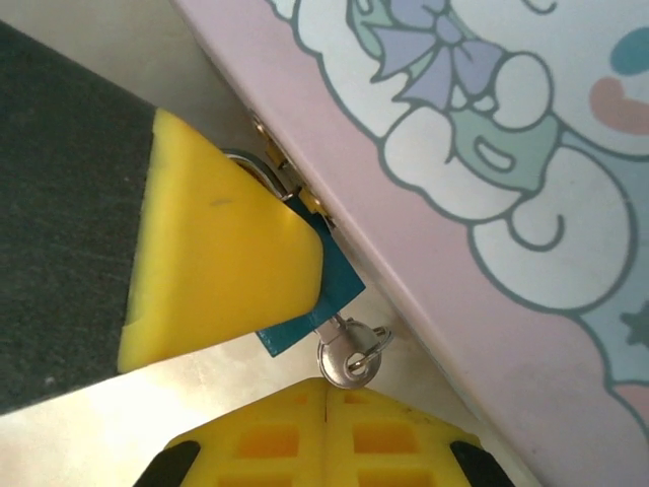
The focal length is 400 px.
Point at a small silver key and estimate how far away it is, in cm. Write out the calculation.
Location: (346, 340)
Opposite edges: (339, 387), (356, 321)
Size in pixels = √((356 - 339)² + (387 - 321)²) = 68 px
True size ≈ 1.5 cm
Depth = focal length · true size / size in pixels = 400 · 1.5 / 68 = 8.8 cm
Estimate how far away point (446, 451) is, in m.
0.061
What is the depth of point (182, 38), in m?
0.140
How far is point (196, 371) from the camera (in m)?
0.127
